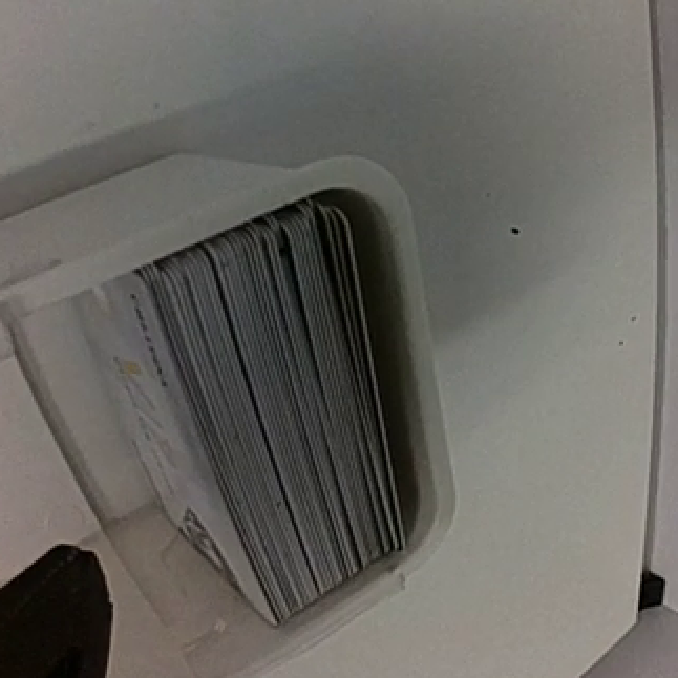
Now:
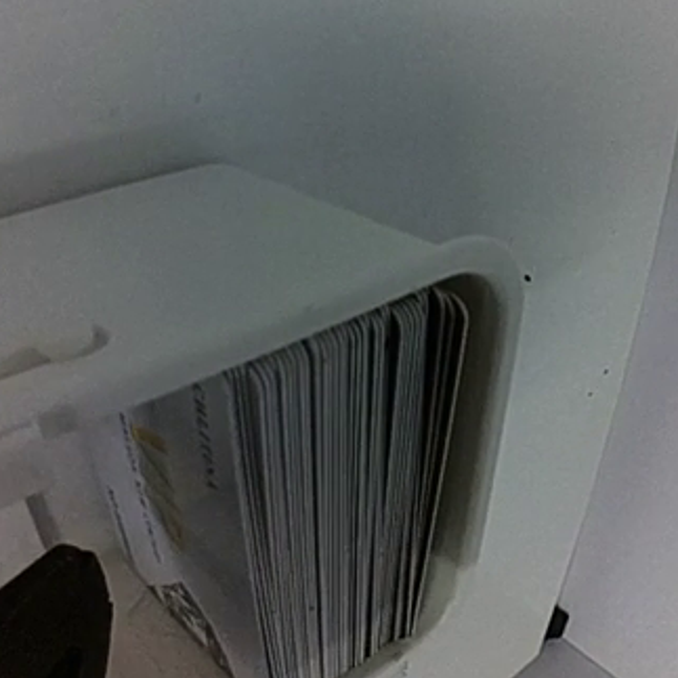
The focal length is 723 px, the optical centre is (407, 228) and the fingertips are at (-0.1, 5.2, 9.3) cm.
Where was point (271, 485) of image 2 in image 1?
[204, 377]
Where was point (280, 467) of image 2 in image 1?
[208, 359]
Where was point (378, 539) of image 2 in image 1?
[329, 436]
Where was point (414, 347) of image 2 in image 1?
[309, 254]
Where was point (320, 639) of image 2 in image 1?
[299, 540]
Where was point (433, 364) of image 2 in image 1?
[333, 270]
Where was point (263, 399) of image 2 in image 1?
[176, 296]
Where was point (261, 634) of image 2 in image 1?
[236, 530]
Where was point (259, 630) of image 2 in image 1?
[232, 526]
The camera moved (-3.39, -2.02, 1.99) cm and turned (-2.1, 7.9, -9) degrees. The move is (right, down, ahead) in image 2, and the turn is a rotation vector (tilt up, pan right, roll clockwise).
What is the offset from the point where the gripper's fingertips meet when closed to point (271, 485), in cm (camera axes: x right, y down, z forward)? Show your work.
Same point in image 1: (204, 377)
Lens distortion: large, but it mostly cancels out here
With the camera's turn undone = (204, 377) rotated by (2.1, -7.9, 9) degrees = (73, 314)
Disparity in x = 73 - 271 = -198 px
Pixels from centre = 73 - 407 = -334 px
Depth = (focal length * move right - pixels from centre * move ahead) / disparity = (723 * (-3.39) - (-334) * 1.99) / (-198) = (-2450.97 - (-664.66)) / (-198) = -1786.31 / (-198) = 9.0 cm
Right of the camera: about -1.8 cm
Down from the camera: about 3.4 cm
Offset = (right, down, depth) - fingertips = (-1.8, 3.4, 9.0) - (-0.1, 5.2, 9.3) = (-1.7, -1.8, -0.3) cm
Would closing now pinch that exact spot? no
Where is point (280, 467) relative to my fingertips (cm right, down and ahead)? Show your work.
Same point in image 1: (208, 359)
Lens distortion: small
With the camera's turn undone = (208, 359) rotated by (2.1, -7.9, 9) degrees = (80, 296)
Disparity in x = 80 - 280 = -200 px
Pixels from centre = 80 - 407 = -327 px
Depth = (focal length * move right - pixels from centre * move ahead) / disparity = (723 * (-3.39) - (-327) * 1.99) / (-200) = (-2450.97 - (-650.73)) / (-200) = -1800.24 / (-200) = 9.0 cm
Right of the camera: about -1.7 cm
Down from the camera: about 3.1 cm
Offset = (right, down, depth) - fingertips = (-1.7, 3.1, 9.0) - (-0.1, 5.2, 9.3) = (-1.6, -2.1, -0.3) cm
Would closing now pinch that exact spot? no
